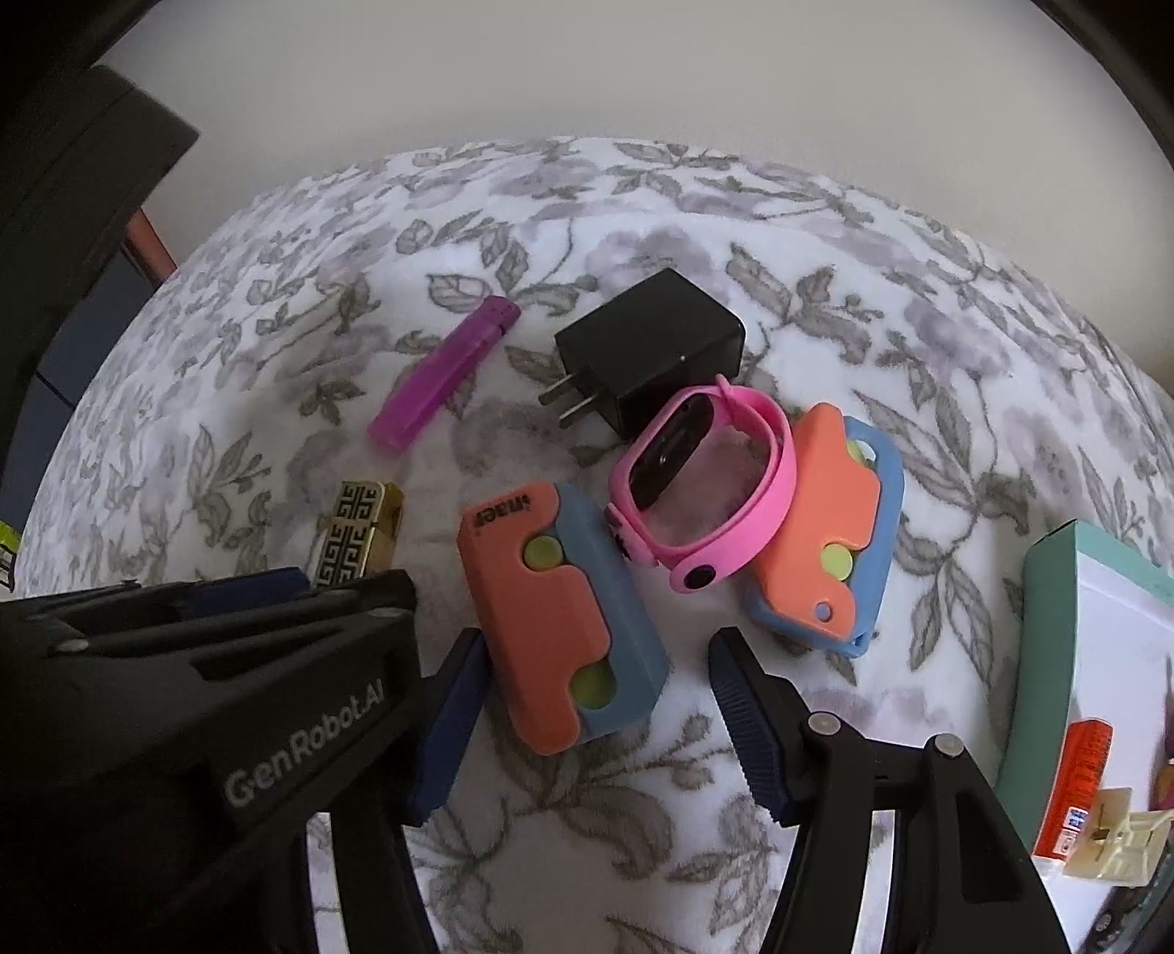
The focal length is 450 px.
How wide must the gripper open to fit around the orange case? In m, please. 0.042
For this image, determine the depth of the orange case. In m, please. 0.107
